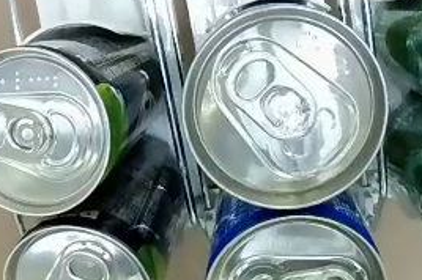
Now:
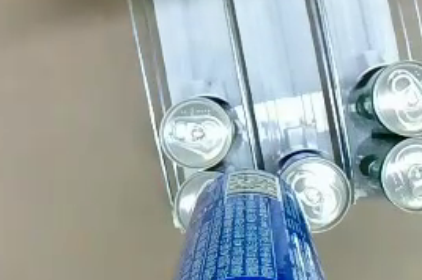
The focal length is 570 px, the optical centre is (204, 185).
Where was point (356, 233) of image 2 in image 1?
hidden
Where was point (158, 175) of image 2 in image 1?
hidden
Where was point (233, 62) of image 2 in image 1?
out of view
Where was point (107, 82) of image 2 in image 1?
out of view
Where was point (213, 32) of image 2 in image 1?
out of view
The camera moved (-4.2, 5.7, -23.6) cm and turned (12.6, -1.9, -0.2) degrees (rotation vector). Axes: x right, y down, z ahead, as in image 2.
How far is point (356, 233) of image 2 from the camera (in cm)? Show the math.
Same point in image 1: hidden, so can't triangulate
Depth by eye ≈ 52.1 cm
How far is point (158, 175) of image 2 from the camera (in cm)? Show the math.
Same point in image 1: hidden, so can't triangulate
Depth by eye ≈ 53.5 cm
